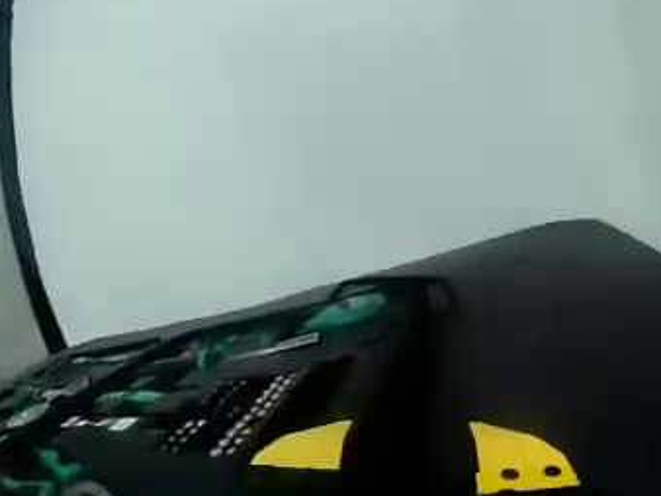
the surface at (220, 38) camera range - 60.6 centimetres
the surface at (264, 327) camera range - 34.3 centimetres
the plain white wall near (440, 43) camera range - 49.1 centimetres
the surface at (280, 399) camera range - 19.0 centimetres
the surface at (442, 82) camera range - 50.5 centimetres
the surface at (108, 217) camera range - 78.5 centimetres
